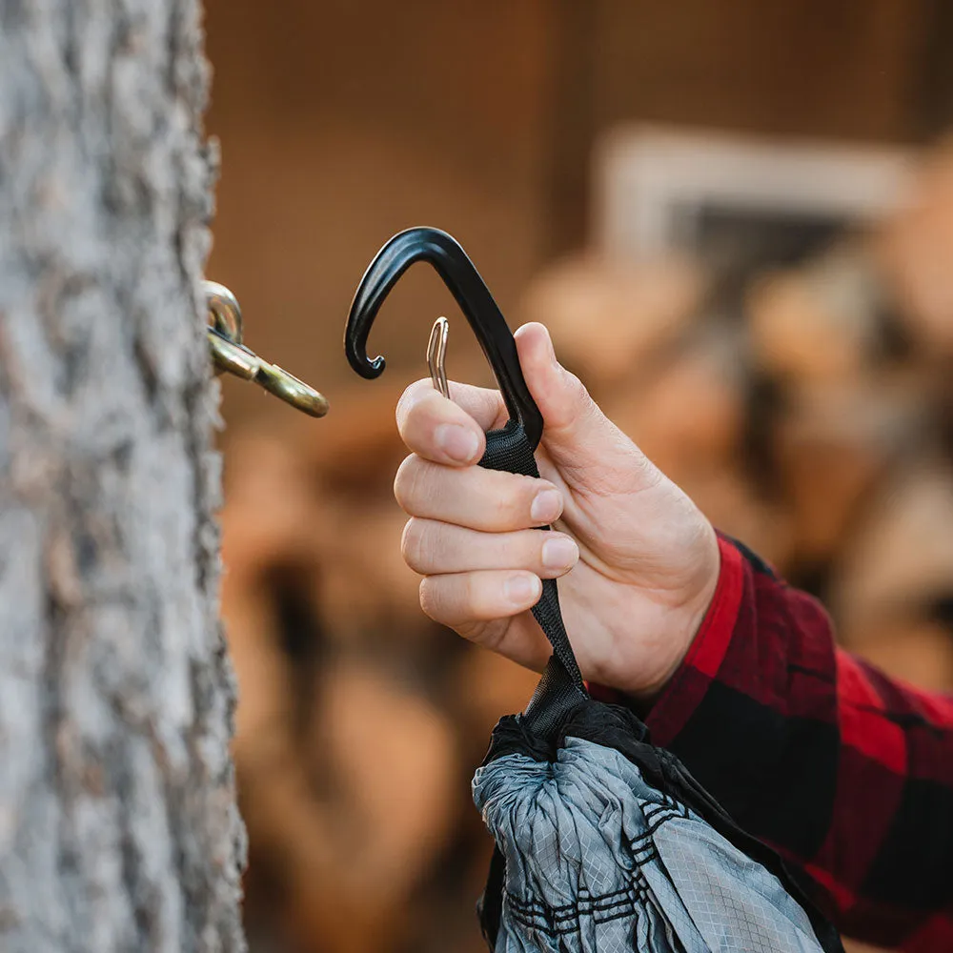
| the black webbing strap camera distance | 51 centimeters |
